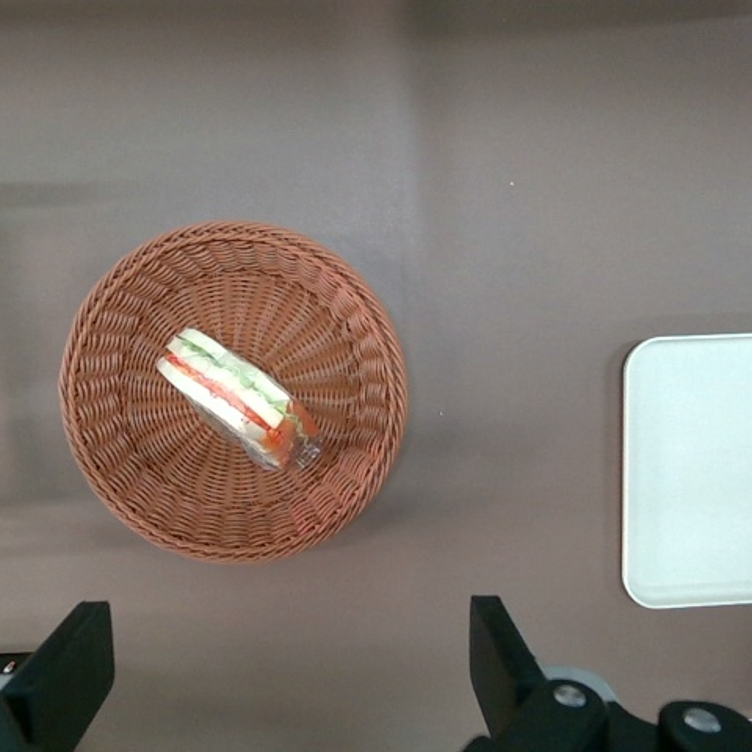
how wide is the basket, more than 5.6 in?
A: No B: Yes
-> B
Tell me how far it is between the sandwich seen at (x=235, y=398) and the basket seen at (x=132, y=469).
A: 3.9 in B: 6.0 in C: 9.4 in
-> B
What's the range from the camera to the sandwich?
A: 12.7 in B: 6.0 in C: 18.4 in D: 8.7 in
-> C
